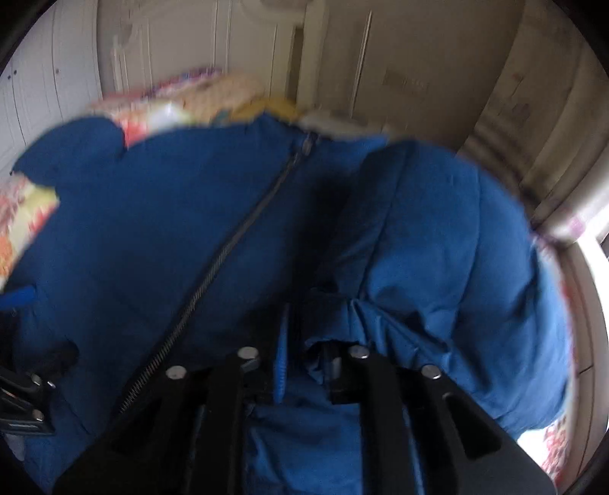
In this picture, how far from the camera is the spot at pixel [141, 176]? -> Approx. 0.196 meters.
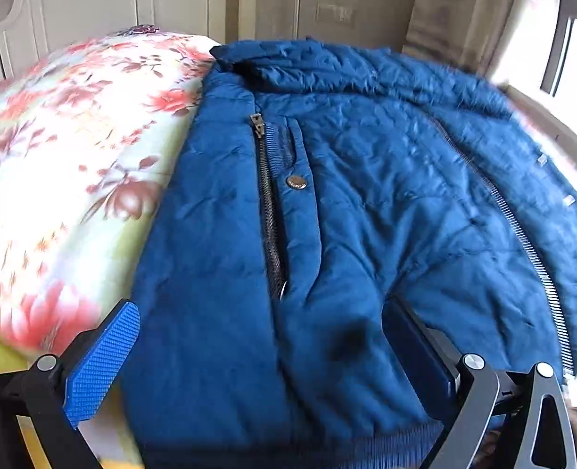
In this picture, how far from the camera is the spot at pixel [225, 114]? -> Approx. 0.243 meters.
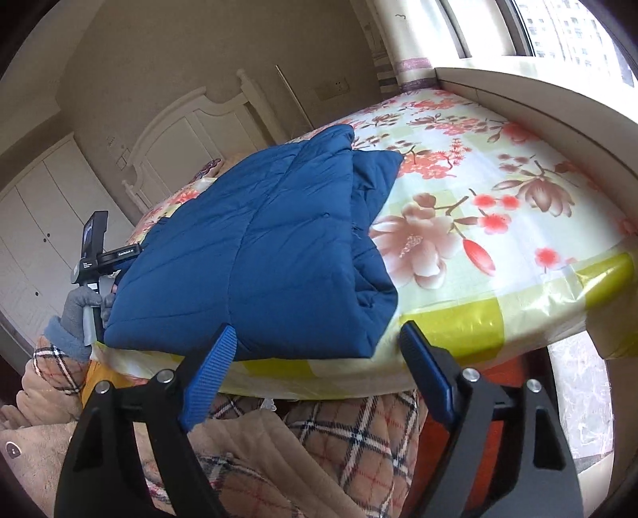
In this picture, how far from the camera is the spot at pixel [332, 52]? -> Approx. 0.892 meters.
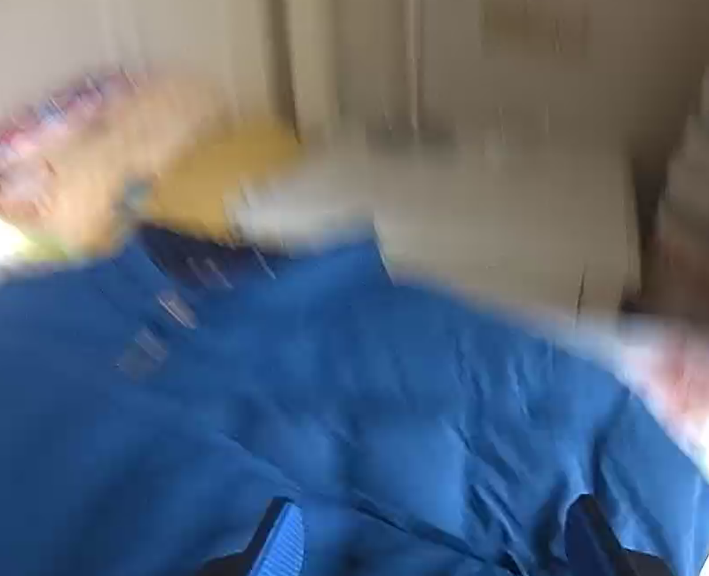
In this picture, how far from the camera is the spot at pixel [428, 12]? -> Approx. 0.829 meters.
